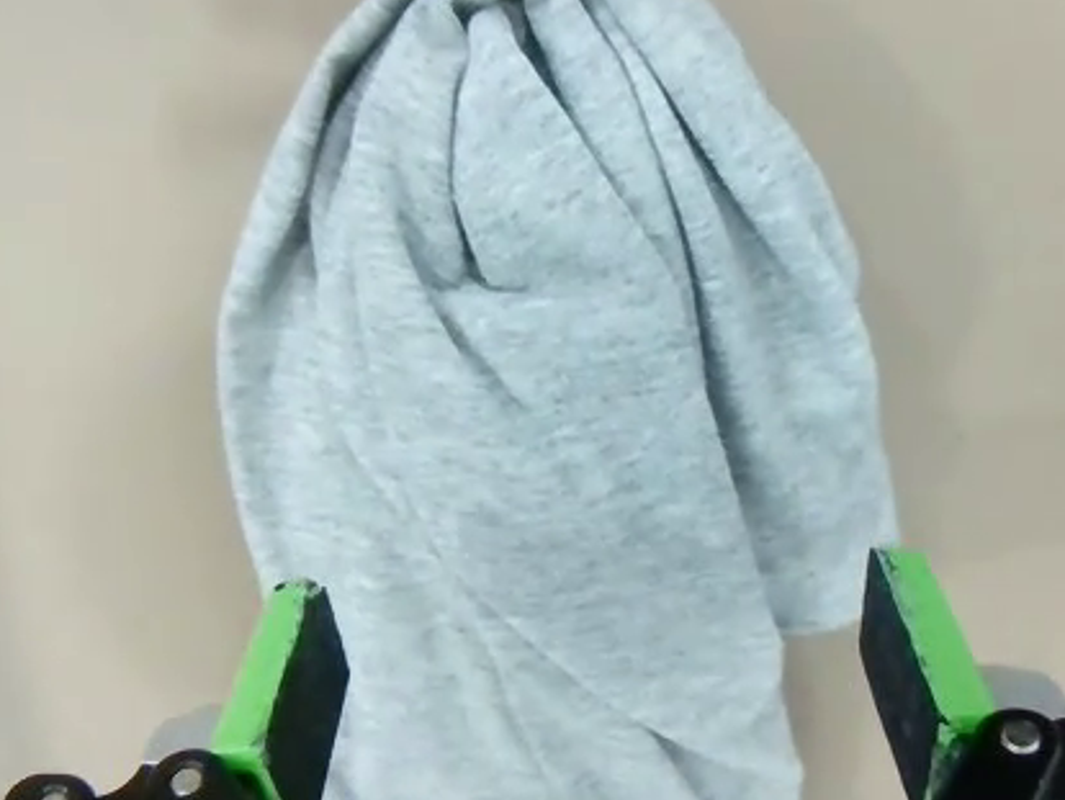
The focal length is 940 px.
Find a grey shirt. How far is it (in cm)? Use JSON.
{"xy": [554, 456], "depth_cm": 15.8}
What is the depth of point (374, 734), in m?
0.19
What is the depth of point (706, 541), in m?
0.17
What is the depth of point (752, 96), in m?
0.15
